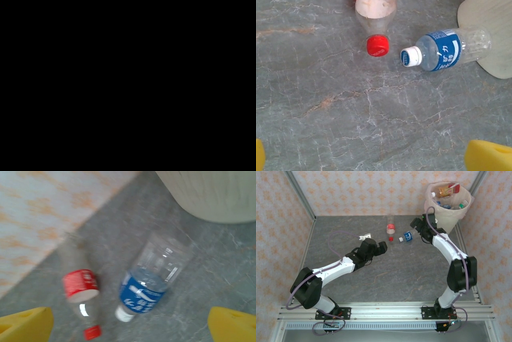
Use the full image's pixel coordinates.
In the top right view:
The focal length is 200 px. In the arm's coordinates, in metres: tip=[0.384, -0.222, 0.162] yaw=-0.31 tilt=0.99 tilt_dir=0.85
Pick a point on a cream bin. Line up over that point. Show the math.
Cream bin: pixel (503, 22)
Going straight down, the gripper lands at: (292, 158)
Gap right in the image ≈ 0.325 m
Gap up in the image ≈ 0.232 m
Image right, in the arm's axes = (cos(yaw), sin(yaw)) = (cos(-0.31), sin(-0.31)) = (0.952, -0.305)
Image up, in the arm's axes = (-sin(yaw), cos(yaw)) = (0.305, 0.952)
Move = gap right · image right + gap up · image up = 0.325 · (0.952, -0.305) + 0.232 · (0.305, 0.952) = (0.380, 0.122) m
Goal = tip + move = (0.384, -0.222) + (0.380, 0.122) = (0.764, -0.100) m
Distance to move = √(0.380² + 0.122²) = 0.399 m
Already lined up (within 0.02 m)? 0.399 ≥ 0.02, so no
